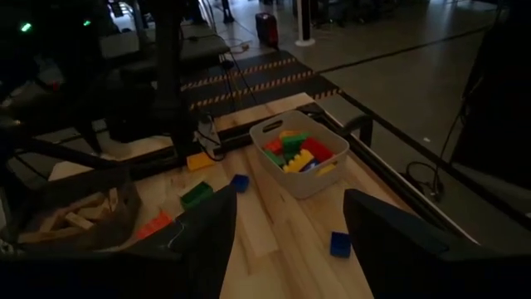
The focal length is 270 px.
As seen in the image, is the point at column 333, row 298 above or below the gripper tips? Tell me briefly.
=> The point at column 333, row 298 appears below the gripper tips in the image.
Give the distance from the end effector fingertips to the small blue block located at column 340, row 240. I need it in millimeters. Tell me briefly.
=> Roughly 361 mm.
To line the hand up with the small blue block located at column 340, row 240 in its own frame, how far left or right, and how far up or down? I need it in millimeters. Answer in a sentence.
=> Move the gripper 106 mm right and 229 mm down.
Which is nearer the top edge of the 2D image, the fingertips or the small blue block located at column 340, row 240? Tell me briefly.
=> The fingertips are nearer the top of the 2D image than the small blue block located at column 340, row 240.
